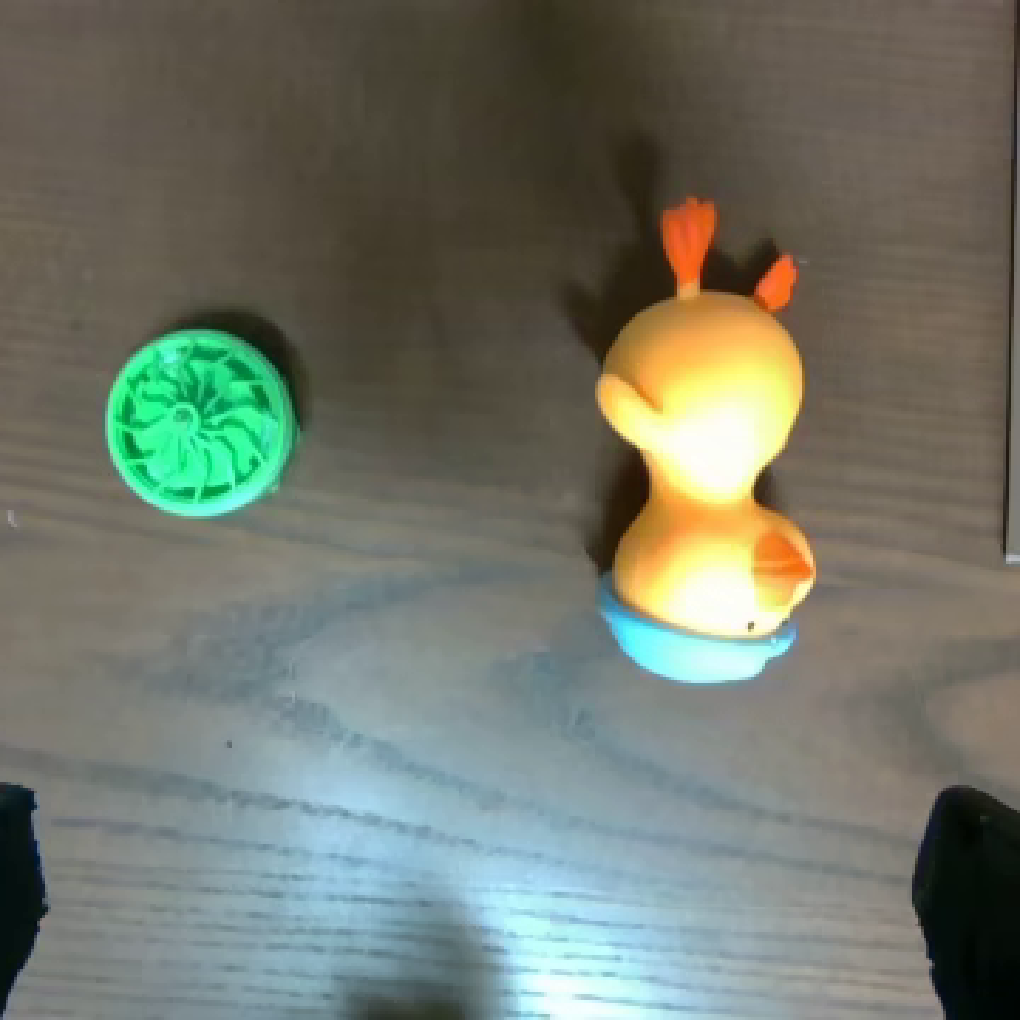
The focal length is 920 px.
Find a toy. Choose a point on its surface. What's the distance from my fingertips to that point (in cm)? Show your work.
Where the fingertips would meet: pixel (458, 837), depth ≈ 9.5 cm
Toy: pixel (701, 383), depth ≈ 23.3 cm
Forward = object depth − fingertip depth = 23.3 − 9.5 = 13.8 cm
Right of the fingertips ≈ 6.0 cm
Down from the fingertips ≈ -6.6 cm
Straight-line distance = √(forward² + right² + down²) = √(13.8² + 6.0² + (-6.6)²) = 16.4 cm
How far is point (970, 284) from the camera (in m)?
0.28
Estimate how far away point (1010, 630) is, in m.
0.28
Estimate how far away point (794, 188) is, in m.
0.28
